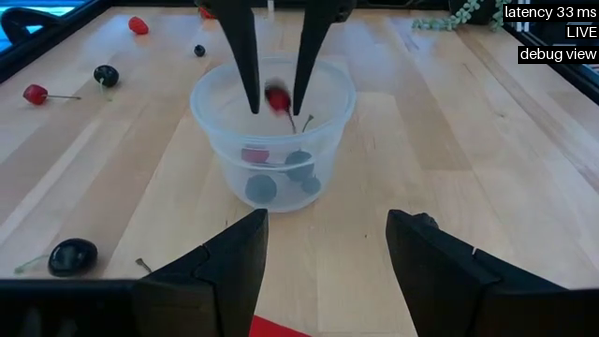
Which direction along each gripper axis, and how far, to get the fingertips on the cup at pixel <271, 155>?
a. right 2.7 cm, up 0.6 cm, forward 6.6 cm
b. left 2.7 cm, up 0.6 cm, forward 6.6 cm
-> b. left 2.7 cm, up 0.6 cm, forward 6.6 cm
